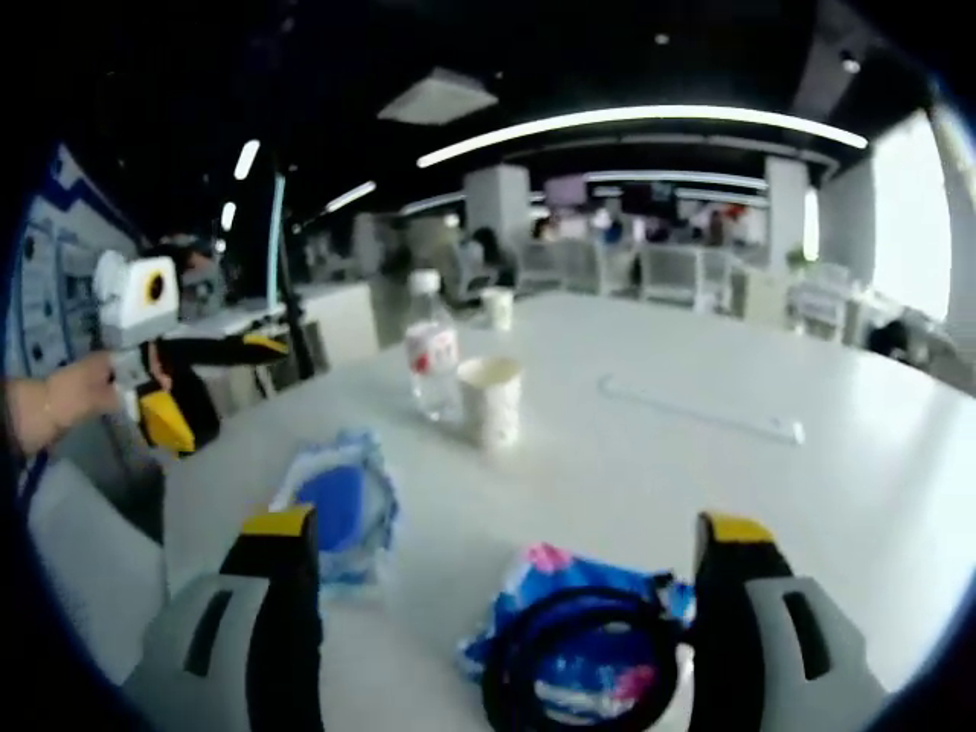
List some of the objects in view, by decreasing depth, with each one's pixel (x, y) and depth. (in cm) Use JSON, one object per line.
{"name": "white office chair", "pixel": [539, 264], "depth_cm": 267.6}
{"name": "white office chair", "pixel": [586, 261], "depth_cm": 235.5}
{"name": "white office chair", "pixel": [674, 273], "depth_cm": 191.8}
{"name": "white paper cup", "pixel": [497, 304], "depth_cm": 70.0}
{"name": "clear plastic bottle", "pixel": [430, 339], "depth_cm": 35.1}
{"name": "white paper cup", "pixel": [476, 414], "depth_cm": 31.6}
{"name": "blue floral packet", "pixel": [357, 561], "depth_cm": 19.6}

